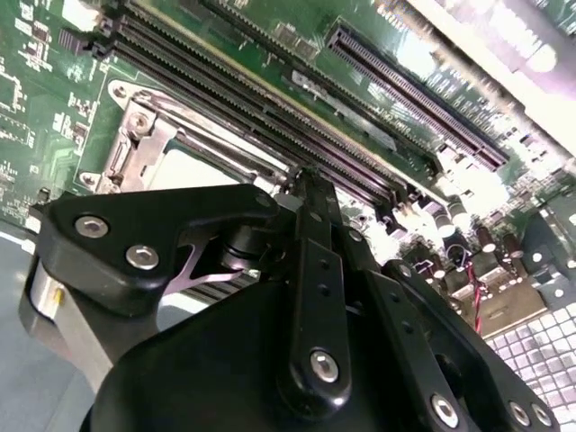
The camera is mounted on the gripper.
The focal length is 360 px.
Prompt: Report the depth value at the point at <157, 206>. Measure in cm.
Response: approx. 9.0 centimetres

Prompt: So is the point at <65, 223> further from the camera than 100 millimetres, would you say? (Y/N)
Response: N

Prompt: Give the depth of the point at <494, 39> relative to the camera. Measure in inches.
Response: approx. 2.5 inches

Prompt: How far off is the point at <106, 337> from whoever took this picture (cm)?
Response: approx. 6.8 centimetres

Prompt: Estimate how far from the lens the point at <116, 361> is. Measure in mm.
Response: approx. 65 millimetres

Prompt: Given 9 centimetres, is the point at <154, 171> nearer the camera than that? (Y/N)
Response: N

